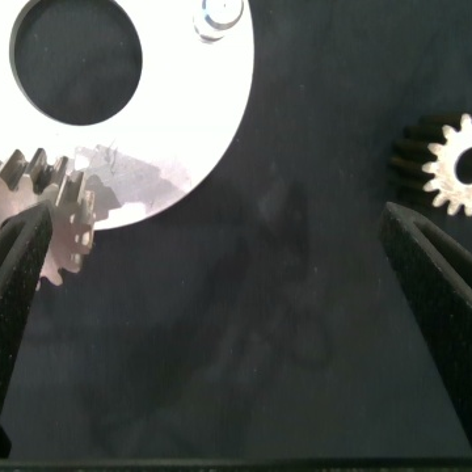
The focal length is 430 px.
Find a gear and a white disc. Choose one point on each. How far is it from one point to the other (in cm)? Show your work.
Gear: pixel (454, 157), depth ~ 16.8 cm
White disc: pixel (148, 151), depth ~ 17.5 cm
Difference in the image plane ~ 12.2 cm
Depth difference = 17.5 - 16.8 = 0.7 cm
Distance = sqrt(difference in the image plane**2 + depth difference**2) = sqrt(12.2**2 + 0.7**2) = 12.2 cm
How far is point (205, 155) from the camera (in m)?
0.178
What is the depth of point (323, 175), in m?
0.191
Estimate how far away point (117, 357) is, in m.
0.211
